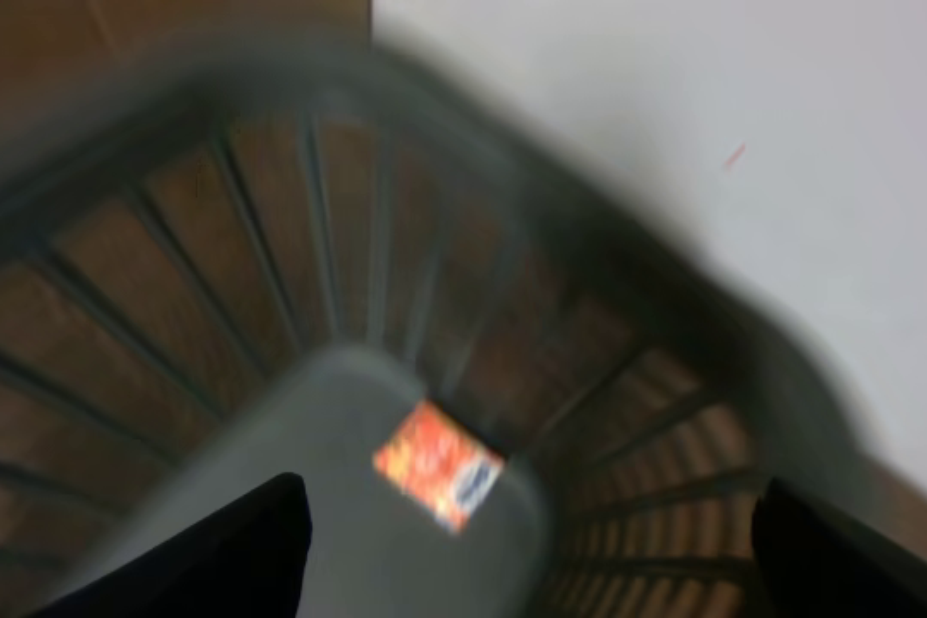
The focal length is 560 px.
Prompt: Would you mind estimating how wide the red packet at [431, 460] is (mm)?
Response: Approx. 80 mm.

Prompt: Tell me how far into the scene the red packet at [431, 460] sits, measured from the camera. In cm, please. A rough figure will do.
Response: Approx. 41 cm.

